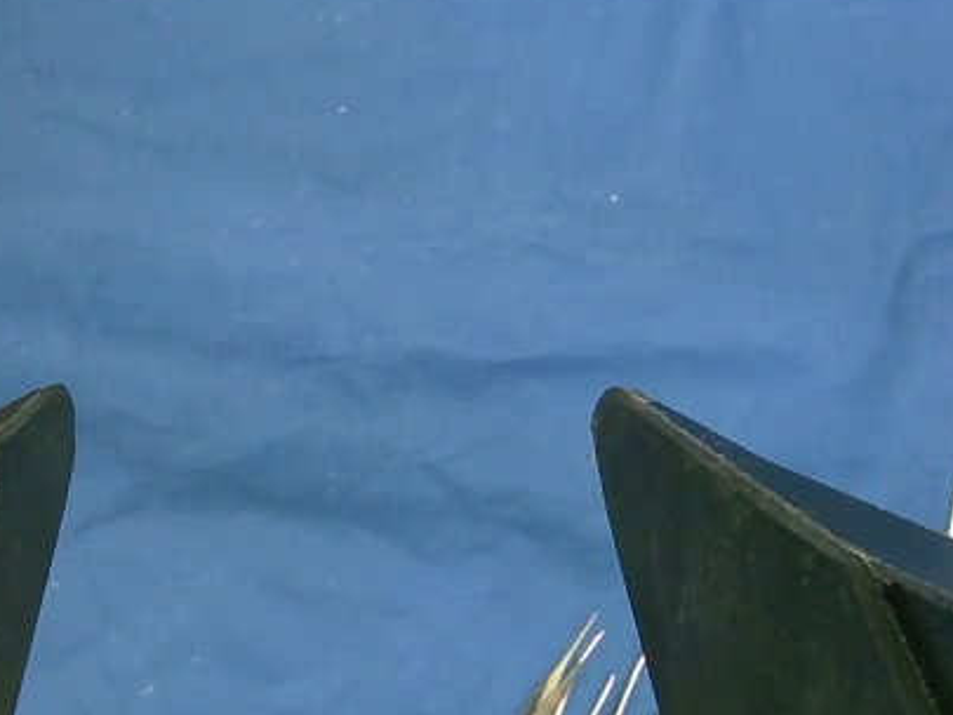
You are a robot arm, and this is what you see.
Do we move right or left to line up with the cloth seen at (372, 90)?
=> Pretty sure it's right.
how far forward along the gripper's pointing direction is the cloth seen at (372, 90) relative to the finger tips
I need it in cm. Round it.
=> Approx. 24cm.
